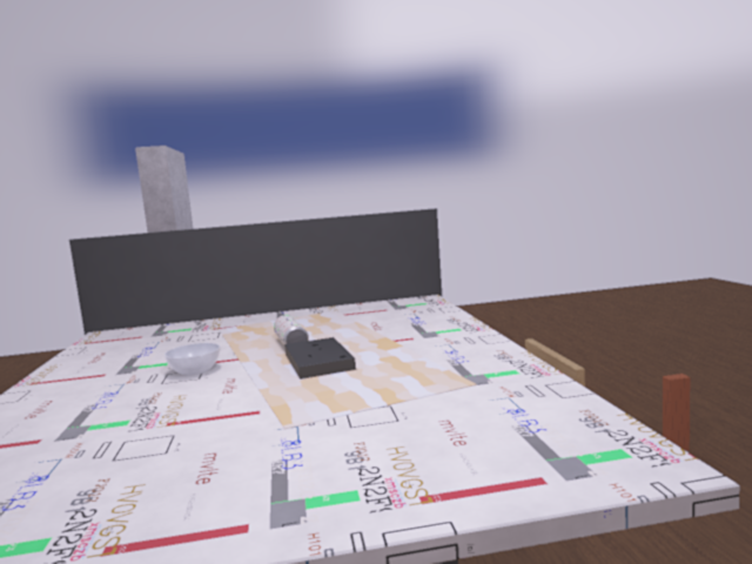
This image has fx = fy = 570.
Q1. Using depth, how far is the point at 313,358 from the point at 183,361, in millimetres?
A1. 237

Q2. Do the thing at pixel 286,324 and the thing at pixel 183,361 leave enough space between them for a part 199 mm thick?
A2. No.

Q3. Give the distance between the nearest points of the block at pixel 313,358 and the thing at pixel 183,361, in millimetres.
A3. 124

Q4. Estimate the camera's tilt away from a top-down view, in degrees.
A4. 81

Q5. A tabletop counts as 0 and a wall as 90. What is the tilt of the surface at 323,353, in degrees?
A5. 0

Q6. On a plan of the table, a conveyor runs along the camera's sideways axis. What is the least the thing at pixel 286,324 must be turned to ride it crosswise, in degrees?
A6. 18

